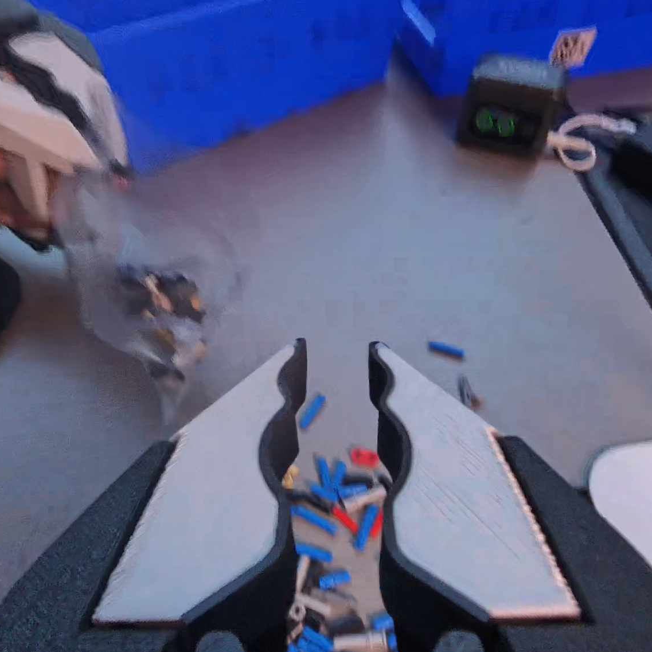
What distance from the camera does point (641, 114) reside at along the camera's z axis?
18.23 inches

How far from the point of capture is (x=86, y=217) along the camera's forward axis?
7.40 inches

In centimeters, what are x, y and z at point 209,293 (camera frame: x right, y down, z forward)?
(-4.7, -1.1, 19.5)

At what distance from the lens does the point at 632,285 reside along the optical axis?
0.330 m

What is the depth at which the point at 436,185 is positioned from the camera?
40.3 cm

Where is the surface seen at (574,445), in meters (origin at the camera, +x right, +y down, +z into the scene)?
(0.145, 0.071, 0.255)

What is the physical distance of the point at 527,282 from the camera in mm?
334

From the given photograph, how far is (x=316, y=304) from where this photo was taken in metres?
0.324

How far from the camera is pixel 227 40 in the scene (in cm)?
37.6

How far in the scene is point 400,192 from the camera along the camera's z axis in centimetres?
39.7

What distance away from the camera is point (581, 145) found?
41.2cm
